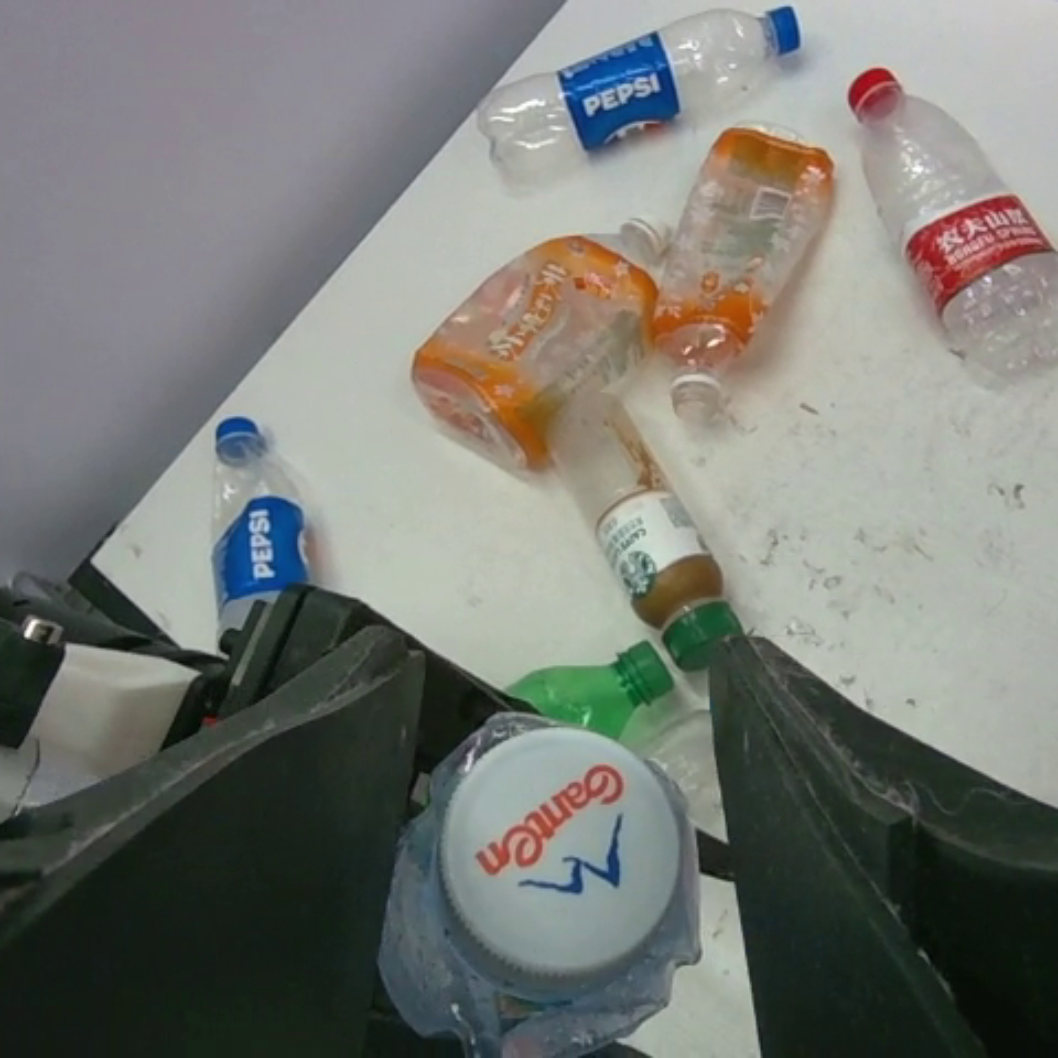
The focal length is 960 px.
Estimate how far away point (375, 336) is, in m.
0.706
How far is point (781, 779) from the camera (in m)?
0.086
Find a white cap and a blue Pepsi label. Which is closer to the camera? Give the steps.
White cap: pixel (563, 838), depth ≈ 12.5 cm
Blue Pepsi label: pixel (616, 87), depth ≈ 66.6 cm
Comparison: 12.5 < 66.6
Closer: white cap
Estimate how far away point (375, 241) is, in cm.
74.9
